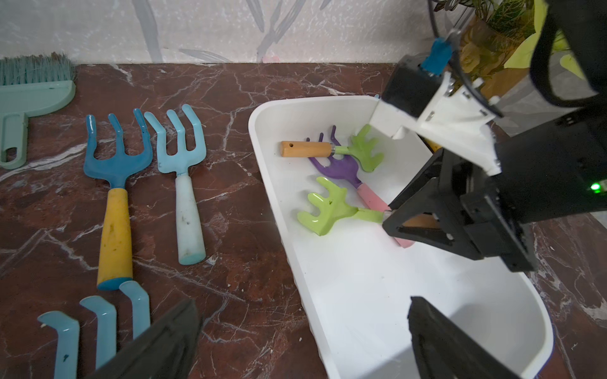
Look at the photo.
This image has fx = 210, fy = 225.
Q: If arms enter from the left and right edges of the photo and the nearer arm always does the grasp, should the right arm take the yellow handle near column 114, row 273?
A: no
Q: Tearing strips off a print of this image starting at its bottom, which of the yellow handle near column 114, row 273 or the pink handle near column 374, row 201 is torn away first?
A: the yellow handle
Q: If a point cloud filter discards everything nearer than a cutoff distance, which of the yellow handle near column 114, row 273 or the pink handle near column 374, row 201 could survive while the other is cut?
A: the pink handle
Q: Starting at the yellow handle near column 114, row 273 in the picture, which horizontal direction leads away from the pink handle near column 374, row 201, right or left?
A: left
